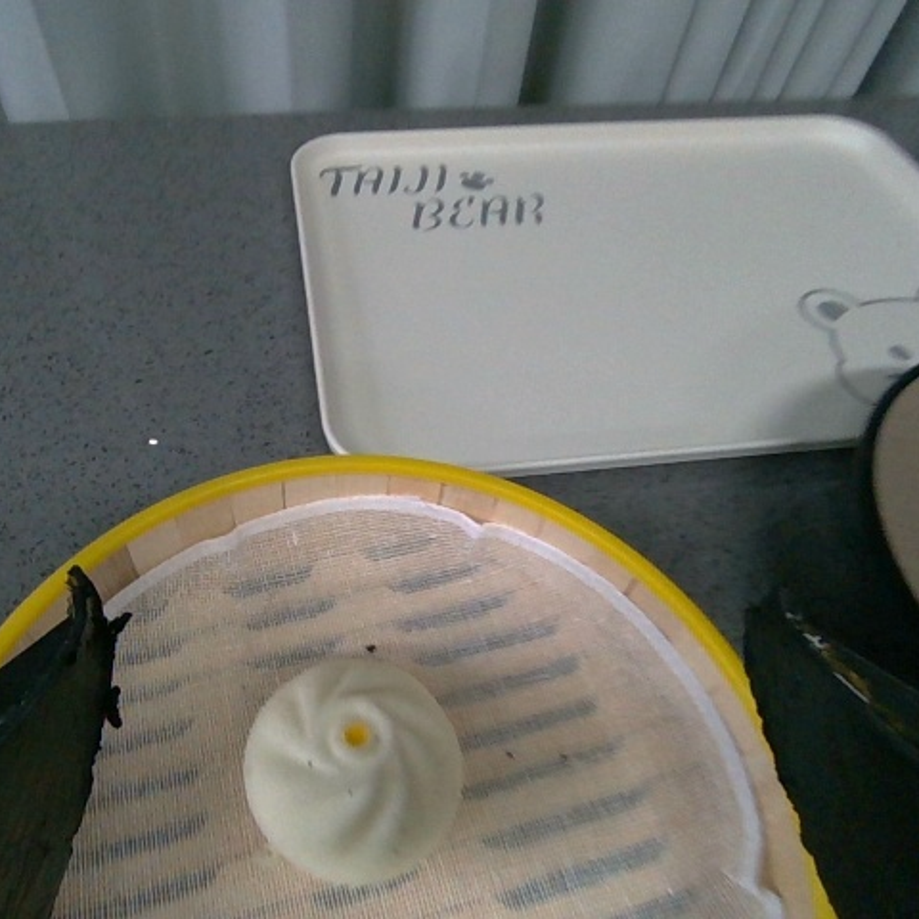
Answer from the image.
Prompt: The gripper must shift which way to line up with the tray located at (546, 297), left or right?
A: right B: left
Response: A

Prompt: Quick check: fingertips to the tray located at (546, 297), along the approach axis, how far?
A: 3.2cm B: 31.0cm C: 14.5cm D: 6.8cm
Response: B

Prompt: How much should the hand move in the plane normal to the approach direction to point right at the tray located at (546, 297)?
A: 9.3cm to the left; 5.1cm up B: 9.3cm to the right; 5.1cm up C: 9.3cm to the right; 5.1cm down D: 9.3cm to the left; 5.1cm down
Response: C

